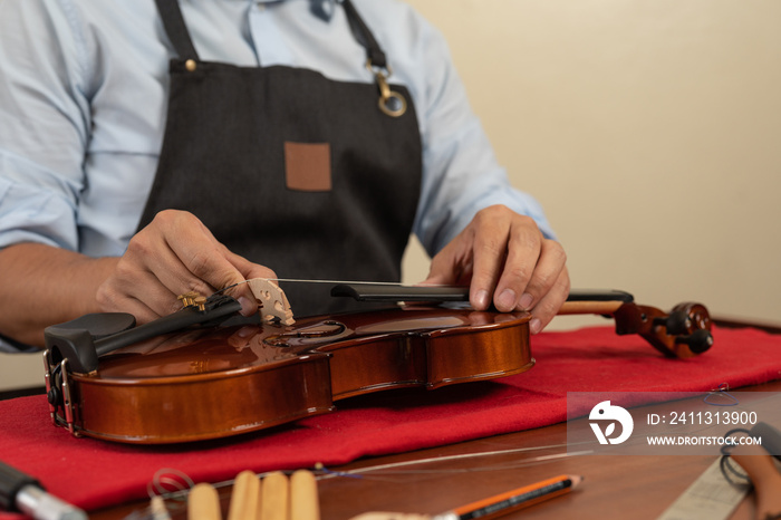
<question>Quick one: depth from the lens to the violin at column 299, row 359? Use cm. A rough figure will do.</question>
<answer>Somewhere near 73 centimeters.</answer>
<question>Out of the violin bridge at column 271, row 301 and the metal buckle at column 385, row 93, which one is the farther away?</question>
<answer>The metal buckle sits farther back.</answer>
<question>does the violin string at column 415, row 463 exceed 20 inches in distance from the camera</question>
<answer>Yep</answer>
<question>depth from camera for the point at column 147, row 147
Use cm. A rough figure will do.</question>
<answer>Estimated at 104 centimeters.</answer>
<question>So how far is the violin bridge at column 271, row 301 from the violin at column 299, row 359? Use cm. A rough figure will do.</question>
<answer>They're about 13 centimeters apart.</answer>
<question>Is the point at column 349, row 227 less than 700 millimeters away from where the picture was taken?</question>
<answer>Nope</answer>
